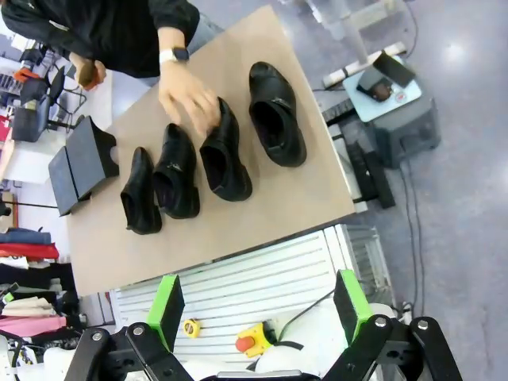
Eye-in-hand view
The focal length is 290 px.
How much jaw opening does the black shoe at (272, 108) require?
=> Approximately 0.089 metres.
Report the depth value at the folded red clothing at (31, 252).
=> Approximately 1.535 metres.
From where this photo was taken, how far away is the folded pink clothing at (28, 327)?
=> Approximately 1.345 metres.
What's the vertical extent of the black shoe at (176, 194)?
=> Approximately 0.092 metres.
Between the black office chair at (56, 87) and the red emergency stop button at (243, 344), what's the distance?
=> Approximately 3.674 metres.
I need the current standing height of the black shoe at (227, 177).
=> Approximately 0.096 metres.
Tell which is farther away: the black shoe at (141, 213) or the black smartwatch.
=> The black shoe.
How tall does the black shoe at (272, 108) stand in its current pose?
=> Approximately 0.096 metres.
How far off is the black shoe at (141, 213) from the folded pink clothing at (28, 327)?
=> Approximately 1.595 metres.
